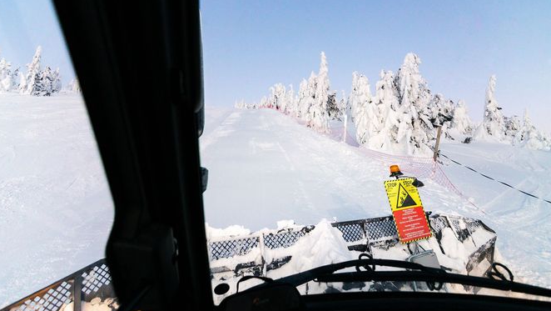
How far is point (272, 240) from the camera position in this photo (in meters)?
5.00

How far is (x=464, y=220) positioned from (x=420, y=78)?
90.7ft

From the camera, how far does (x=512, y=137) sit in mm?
53191

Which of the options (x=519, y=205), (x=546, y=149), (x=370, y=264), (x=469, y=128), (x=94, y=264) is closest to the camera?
(x=370, y=264)

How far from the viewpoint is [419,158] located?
27.9 meters

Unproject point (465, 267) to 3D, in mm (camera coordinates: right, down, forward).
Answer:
(2528, 1482, 3515)

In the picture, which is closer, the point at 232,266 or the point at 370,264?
the point at 370,264

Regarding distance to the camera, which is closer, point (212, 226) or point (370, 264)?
point (370, 264)

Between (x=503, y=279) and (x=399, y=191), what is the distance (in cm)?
397

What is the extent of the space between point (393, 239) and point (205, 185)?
515cm

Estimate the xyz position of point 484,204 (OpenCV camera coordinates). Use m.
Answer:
(10.74, 2.52, 13.57)

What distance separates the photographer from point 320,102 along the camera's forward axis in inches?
1803

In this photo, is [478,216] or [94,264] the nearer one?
[94,264]

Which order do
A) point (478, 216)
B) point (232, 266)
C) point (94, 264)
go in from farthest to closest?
point (478, 216) > point (232, 266) > point (94, 264)

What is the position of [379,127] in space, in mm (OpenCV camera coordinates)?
(12124, -3275, 30785)

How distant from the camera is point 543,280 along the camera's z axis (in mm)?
6799

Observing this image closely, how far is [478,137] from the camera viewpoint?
49.3m

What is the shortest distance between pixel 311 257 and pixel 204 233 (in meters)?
3.45

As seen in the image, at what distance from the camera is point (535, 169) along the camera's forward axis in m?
24.5

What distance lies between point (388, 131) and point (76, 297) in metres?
31.2

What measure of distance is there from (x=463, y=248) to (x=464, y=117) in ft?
220

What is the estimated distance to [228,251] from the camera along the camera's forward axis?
4776 millimetres

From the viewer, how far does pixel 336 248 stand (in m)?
4.53
